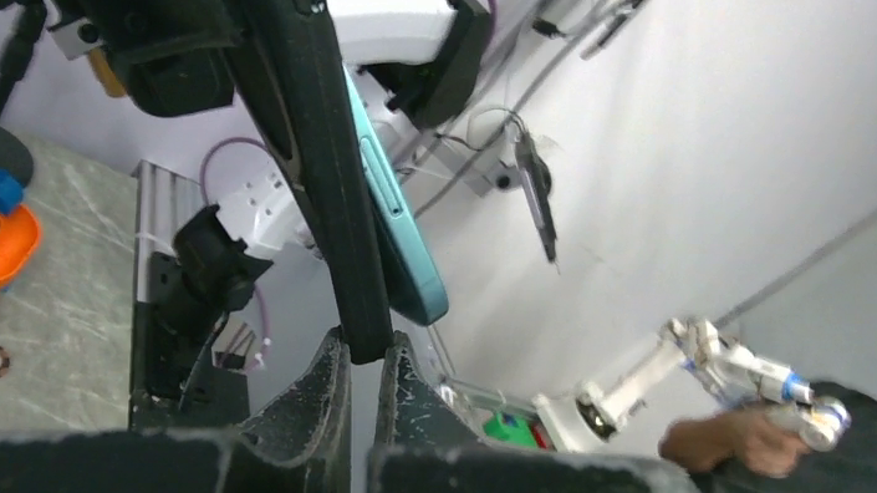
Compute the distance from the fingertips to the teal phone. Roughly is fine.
2 centimetres
